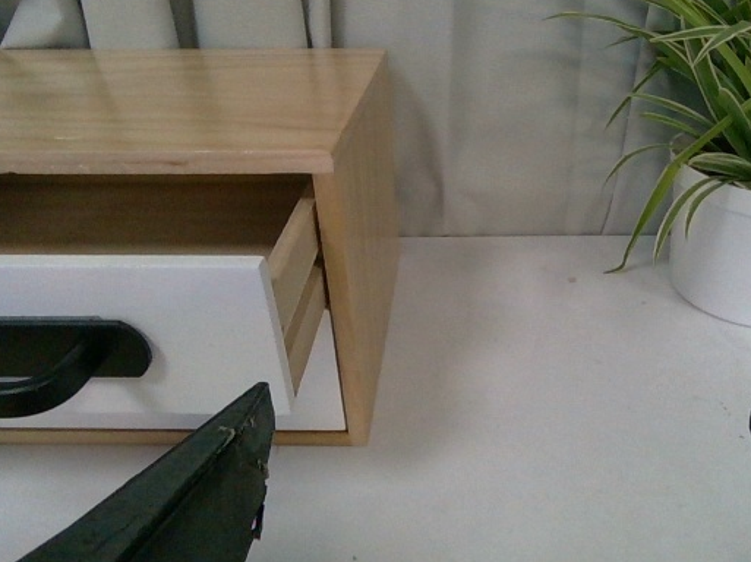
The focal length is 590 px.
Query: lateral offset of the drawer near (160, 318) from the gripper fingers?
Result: left: 12.4 cm
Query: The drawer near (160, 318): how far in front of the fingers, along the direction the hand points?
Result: roughly 11.2 cm
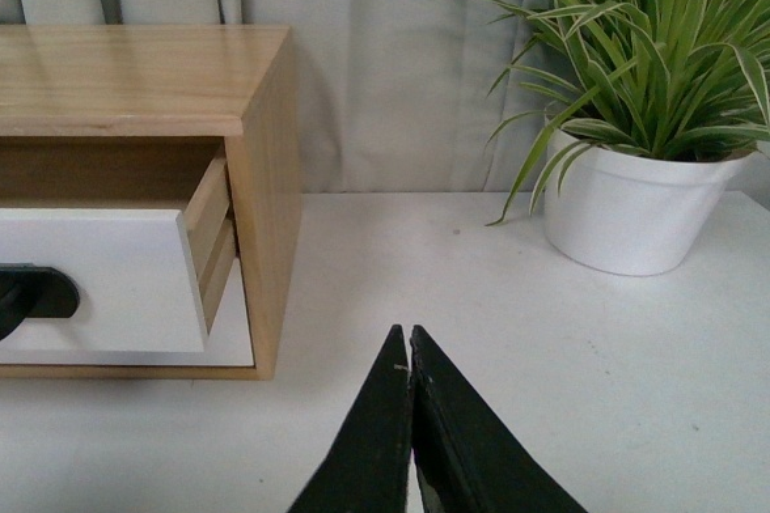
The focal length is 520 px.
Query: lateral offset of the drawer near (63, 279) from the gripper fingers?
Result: left: 13.6 cm
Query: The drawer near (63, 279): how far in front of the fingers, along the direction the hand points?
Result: roughly 10.8 cm
